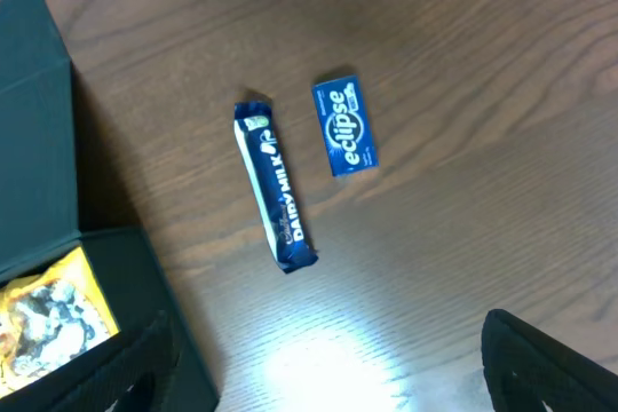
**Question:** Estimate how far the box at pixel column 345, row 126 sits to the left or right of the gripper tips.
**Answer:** Right: 17 mm

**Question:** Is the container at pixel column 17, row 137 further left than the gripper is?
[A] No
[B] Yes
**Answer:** [B] Yes

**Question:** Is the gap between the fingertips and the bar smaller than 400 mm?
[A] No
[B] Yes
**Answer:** [B] Yes

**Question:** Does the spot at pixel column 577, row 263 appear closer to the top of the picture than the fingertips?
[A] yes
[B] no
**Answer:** [A] yes

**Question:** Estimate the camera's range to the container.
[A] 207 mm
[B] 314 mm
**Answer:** [B] 314 mm

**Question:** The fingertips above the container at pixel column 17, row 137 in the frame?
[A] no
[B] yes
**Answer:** [A] no

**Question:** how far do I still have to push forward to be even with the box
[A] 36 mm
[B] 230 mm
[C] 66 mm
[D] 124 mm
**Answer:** [B] 230 mm

